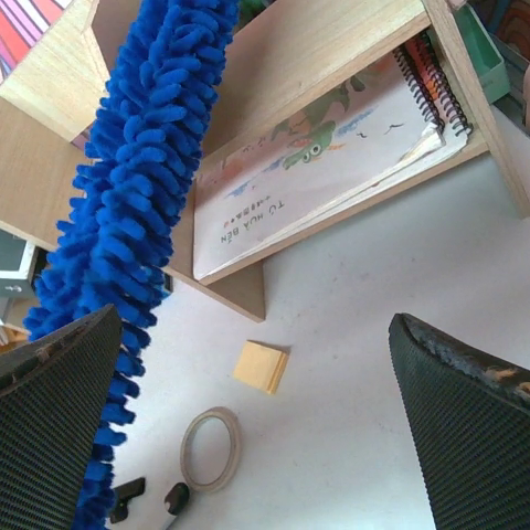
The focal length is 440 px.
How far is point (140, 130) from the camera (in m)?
0.24
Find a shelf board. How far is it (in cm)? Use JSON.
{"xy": [303, 46], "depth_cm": 32.0}
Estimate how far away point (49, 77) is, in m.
0.42
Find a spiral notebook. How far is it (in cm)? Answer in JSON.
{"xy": [391, 122], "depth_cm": 38.3}
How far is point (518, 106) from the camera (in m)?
0.48
